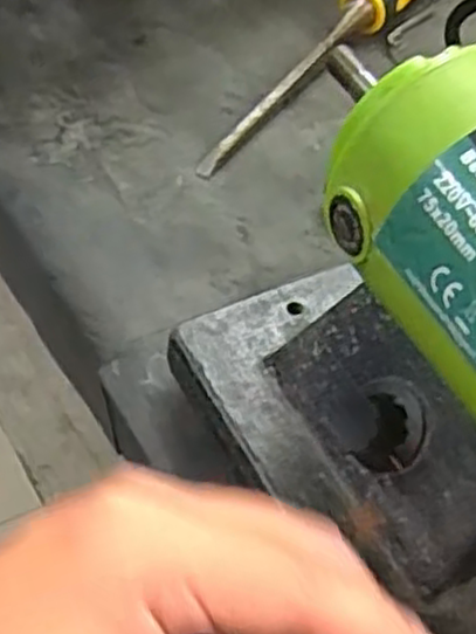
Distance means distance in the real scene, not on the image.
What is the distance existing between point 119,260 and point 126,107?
94 millimetres

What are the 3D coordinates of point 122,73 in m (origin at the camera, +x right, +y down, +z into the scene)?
(-0.054, -0.112, 0.431)

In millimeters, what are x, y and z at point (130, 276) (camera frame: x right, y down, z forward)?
(-42, -14, 348)

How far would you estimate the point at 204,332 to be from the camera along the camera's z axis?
0.300m

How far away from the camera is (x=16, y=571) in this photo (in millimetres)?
183

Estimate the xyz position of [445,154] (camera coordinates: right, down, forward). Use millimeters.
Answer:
(50, -38, 217)

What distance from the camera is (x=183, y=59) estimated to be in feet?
1.447

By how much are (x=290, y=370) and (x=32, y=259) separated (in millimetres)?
133

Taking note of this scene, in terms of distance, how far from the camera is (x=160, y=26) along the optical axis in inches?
17.98

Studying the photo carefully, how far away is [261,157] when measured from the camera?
1.307ft

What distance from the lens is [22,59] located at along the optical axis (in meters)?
0.428

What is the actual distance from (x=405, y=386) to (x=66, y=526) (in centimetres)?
11.2

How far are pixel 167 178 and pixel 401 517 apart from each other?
19.6cm

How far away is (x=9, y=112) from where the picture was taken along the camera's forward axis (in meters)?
0.406

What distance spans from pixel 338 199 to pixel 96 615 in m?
0.127

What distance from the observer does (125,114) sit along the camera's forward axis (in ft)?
1.346

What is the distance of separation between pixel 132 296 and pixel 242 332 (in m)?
0.059

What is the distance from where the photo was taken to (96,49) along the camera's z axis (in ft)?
1.439
